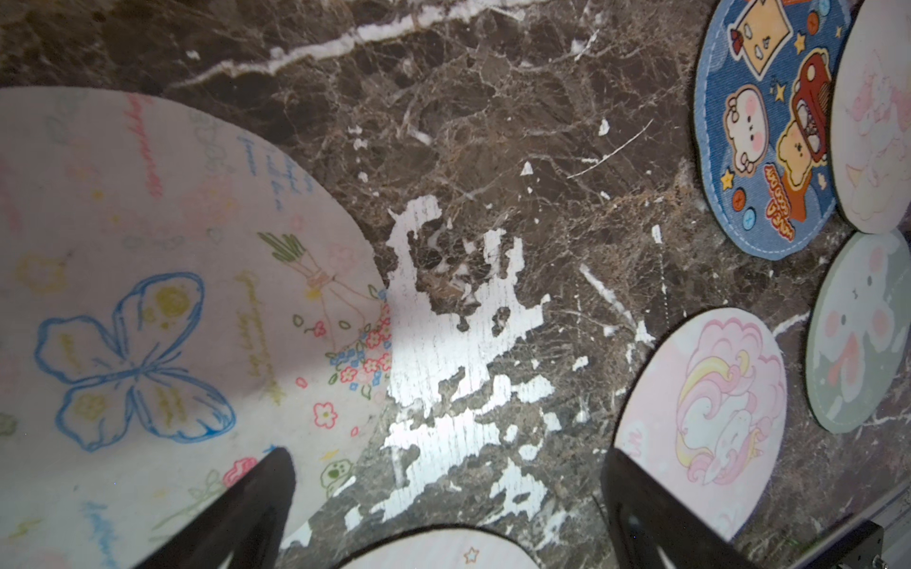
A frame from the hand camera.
How far left or right, up or down, and forward or back must the fingertips move to reach the blue coaster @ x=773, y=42, in centimeters? A rough figure will do.
Answer: 21 cm right / 12 cm up / 19 cm forward
